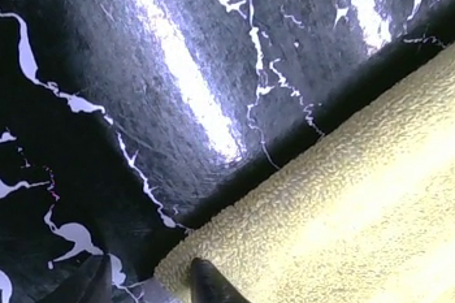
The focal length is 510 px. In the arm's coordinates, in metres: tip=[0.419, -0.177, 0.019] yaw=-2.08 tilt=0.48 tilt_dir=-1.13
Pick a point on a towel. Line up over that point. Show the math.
Towel: pixel (411, 237)
Spot straight below the gripper: (143, 257)
Offset right in the image: about 0.090 m
Offset up in the image: about -0.001 m
Image right, in the arm's axes = (cos(yaw), sin(yaw)) = (cos(-2.08), sin(-2.08)) = (-0.487, -0.873)
Image up, in the arm's axes = (-sin(yaw), cos(yaw)) = (0.873, -0.487)
Move = offset right * image right + offset up * image up = 0.090 * (-0.487, -0.873) + (-0.001) * (0.873, -0.487) = (-0.045, -0.078) m
Goal = tip + move = (0.419, -0.177) + (-0.045, -0.078) = (0.374, -0.255) m
Length of the move = sqrt((-0.045)^2 + (-0.078)^2) = 0.090 m
Lined up before moving (within 0.02 m)? 0.090 >= 0.02, so no
